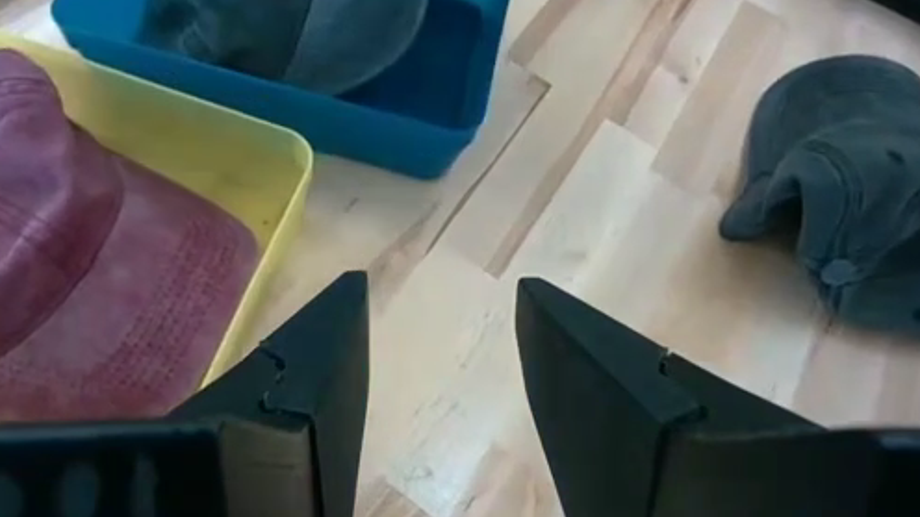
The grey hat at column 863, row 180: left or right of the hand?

right

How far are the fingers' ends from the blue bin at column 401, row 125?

9.3 in

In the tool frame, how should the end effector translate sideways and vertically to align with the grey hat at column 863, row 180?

9.6 in right; 1.9 in down

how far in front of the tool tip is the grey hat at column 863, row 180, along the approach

8.4 in

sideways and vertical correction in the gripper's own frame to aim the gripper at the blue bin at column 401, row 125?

0.3 in left; 0.9 in down

